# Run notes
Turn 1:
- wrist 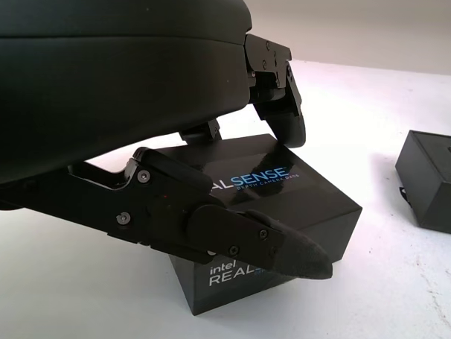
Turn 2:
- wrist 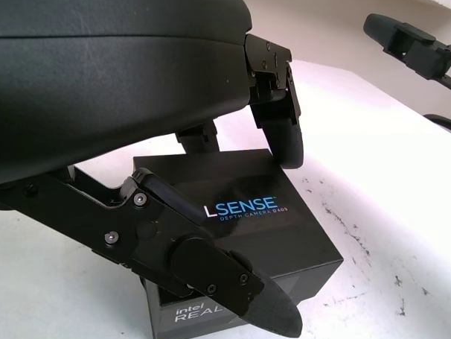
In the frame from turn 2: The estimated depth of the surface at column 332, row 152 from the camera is 0.336 m.
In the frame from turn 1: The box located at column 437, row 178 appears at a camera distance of 0.177 m.
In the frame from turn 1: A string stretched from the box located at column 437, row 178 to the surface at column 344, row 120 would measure 0.166 m.
